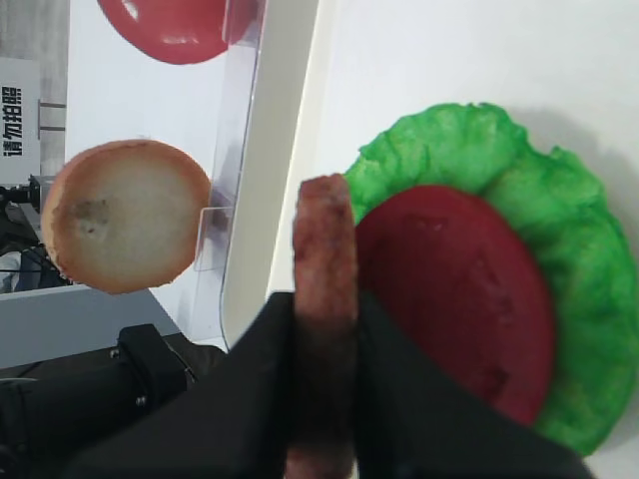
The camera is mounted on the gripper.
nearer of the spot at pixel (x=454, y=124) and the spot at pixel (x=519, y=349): the spot at pixel (x=519, y=349)
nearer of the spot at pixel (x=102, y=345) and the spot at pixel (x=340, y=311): the spot at pixel (x=340, y=311)
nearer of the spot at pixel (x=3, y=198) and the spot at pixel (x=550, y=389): the spot at pixel (x=550, y=389)
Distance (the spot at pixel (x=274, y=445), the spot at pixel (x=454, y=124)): 11.3 cm
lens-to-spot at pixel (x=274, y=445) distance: 7.5 cm
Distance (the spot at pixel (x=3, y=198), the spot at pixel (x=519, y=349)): 141.7 cm
